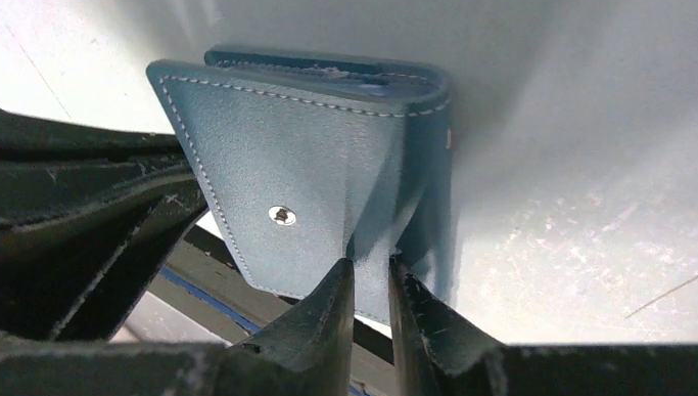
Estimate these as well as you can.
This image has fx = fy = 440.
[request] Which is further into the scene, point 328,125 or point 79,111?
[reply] Point 79,111.
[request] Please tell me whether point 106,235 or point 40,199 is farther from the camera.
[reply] Point 106,235.
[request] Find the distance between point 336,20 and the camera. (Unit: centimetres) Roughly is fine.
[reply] 11 centimetres.
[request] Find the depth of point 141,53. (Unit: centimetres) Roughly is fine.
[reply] 16 centimetres.
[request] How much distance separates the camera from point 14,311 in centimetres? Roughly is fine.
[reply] 12 centimetres.
